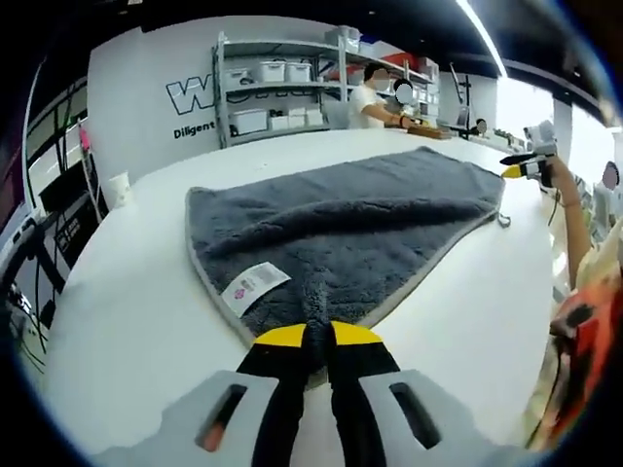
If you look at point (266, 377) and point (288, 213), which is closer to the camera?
point (266, 377)

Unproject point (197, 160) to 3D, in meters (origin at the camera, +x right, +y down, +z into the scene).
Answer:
(-0.515, -0.316, 0.748)

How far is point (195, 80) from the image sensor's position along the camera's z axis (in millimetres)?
1649

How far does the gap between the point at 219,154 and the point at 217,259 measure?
0.765 meters

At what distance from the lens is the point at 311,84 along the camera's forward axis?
1.897m

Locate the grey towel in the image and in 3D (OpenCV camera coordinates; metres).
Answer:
(360, 224), at (0.046, -0.009, 0.208)

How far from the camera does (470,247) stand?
182 mm

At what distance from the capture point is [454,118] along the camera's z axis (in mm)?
4028

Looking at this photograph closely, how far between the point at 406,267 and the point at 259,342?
13.3 cm

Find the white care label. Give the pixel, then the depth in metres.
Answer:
(256,288), 0.147 metres

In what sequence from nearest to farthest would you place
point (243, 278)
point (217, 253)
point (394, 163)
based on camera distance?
point (243, 278) → point (217, 253) → point (394, 163)

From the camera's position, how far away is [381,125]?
1.507 m

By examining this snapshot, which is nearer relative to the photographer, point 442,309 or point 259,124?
point 442,309

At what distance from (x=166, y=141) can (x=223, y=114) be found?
0.906 meters

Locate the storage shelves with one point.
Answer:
(283, 86)

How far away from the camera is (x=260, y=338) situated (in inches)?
3.54

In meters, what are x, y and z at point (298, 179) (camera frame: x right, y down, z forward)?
(-0.030, -0.092, 0.346)

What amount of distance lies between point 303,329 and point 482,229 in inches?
10.18

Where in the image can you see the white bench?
[127, 292]

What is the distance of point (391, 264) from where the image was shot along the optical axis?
168mm

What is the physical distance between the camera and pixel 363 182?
1.052 feet
